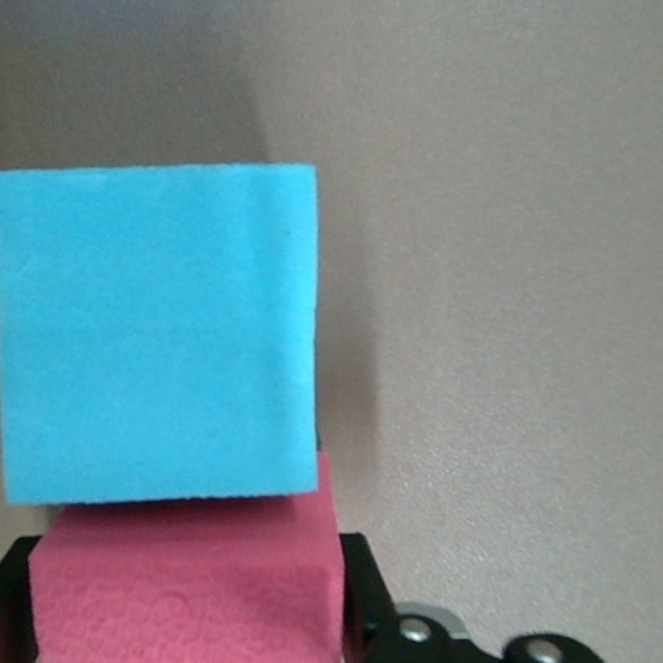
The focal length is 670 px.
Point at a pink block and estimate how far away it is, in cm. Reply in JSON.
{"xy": [192, 613], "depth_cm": 12.4}
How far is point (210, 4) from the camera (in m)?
0.174
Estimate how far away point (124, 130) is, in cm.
17.8
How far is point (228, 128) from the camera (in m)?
0.176
